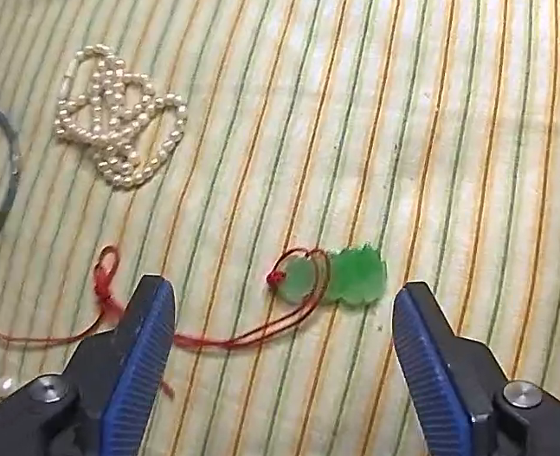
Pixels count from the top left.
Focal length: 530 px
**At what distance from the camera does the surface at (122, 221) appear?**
6.9 inches.

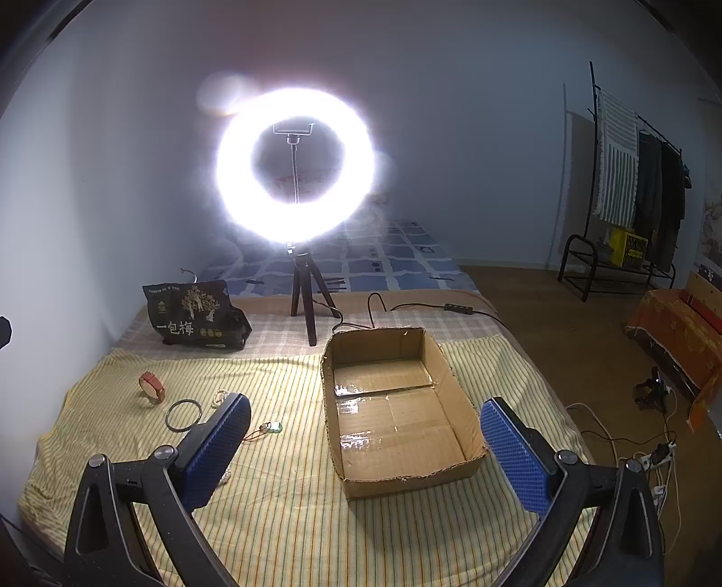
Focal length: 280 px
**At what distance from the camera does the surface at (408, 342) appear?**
18.8 inches.

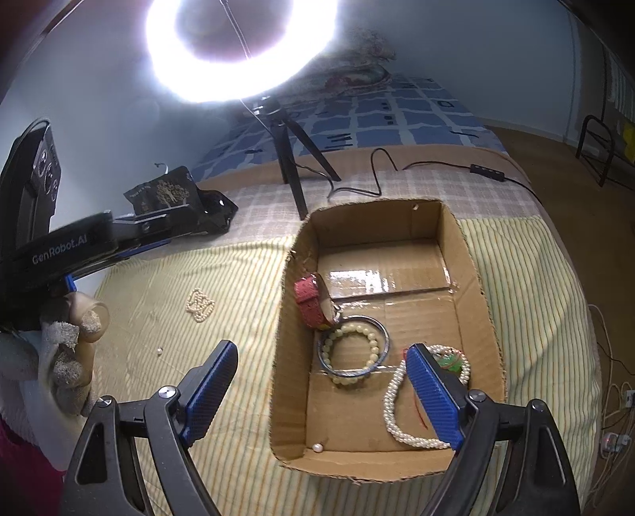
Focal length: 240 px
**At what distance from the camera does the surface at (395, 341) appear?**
9.0 inches.

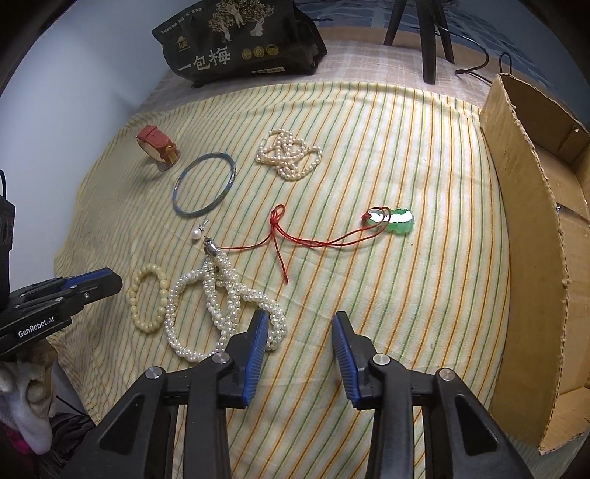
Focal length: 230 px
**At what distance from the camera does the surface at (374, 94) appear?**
6.7 inches.

